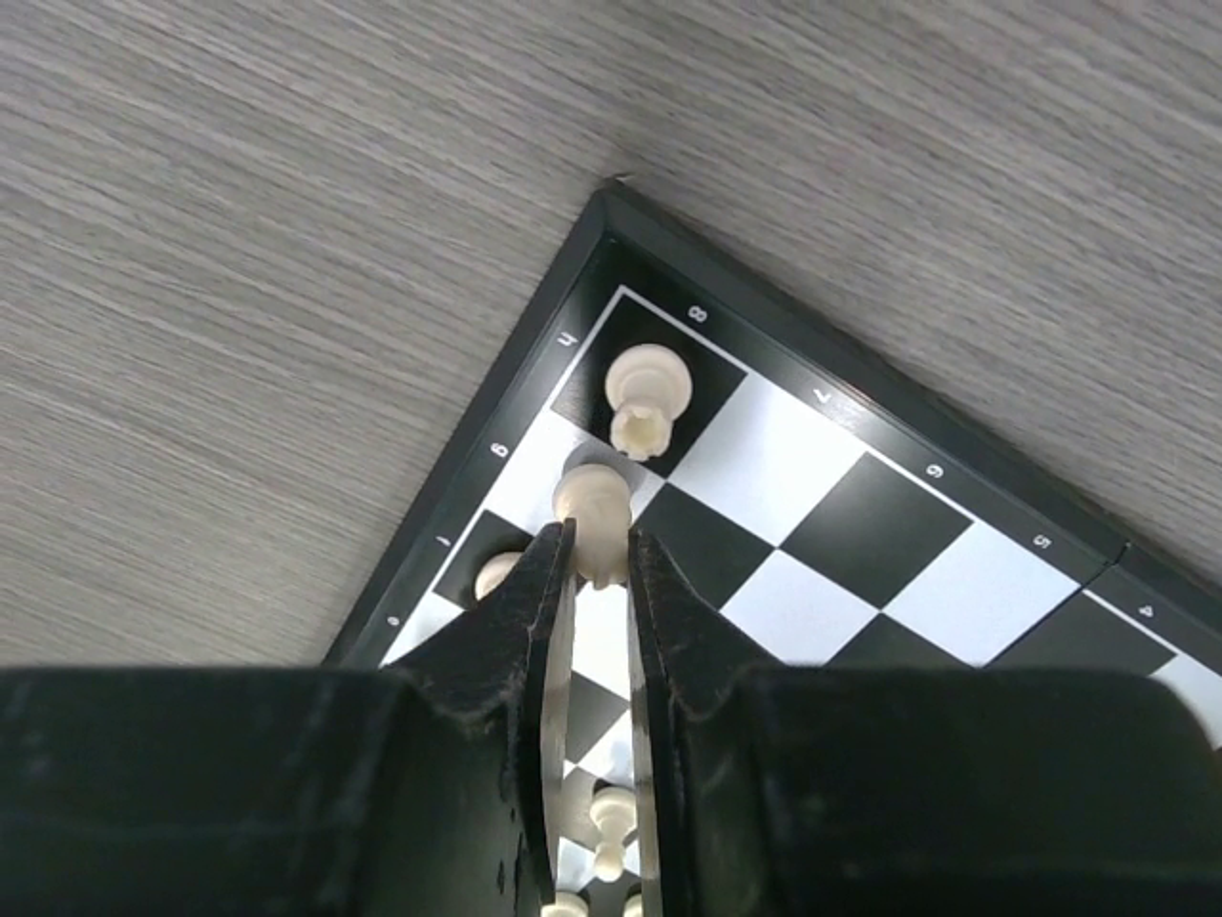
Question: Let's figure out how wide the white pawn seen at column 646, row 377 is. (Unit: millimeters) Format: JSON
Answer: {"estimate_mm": 16}

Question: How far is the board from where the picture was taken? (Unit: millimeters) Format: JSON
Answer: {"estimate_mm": 171}

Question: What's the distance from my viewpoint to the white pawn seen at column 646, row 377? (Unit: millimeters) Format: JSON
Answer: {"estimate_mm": 152}

